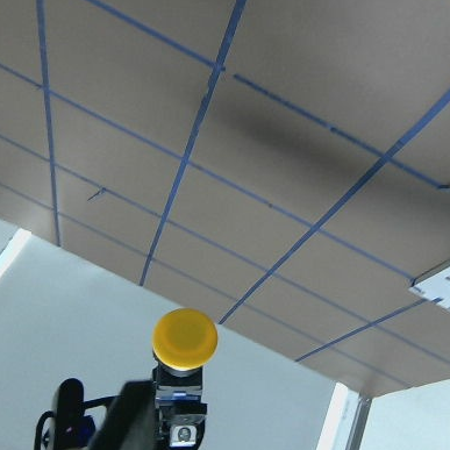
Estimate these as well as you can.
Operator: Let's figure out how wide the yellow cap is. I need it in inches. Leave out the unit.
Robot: 2.2
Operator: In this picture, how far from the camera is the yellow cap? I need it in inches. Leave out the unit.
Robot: 17.6
